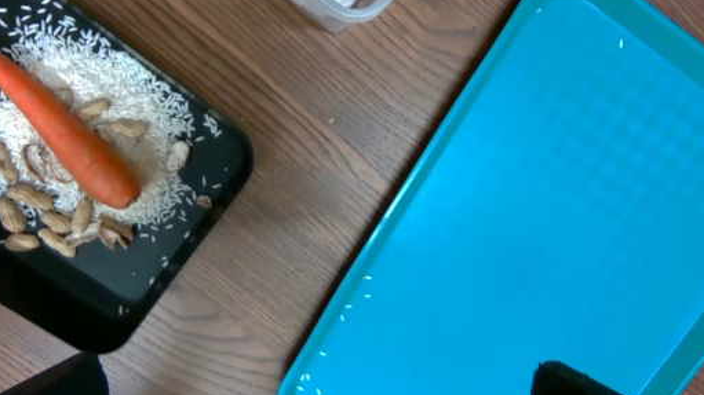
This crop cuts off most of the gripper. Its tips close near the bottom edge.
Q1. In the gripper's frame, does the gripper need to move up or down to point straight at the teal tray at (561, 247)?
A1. Down

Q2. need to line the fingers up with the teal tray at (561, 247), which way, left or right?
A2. Right

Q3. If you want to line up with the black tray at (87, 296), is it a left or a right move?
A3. Left

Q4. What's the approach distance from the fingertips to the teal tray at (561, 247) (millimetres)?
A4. 237 mm

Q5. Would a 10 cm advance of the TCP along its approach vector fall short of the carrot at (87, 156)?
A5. Yes

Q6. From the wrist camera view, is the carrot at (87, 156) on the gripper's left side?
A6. Yes

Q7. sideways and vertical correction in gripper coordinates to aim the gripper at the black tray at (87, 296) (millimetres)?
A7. 172 mm to the left, 123 mm down

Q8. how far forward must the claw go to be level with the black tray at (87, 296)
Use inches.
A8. 7.8 in

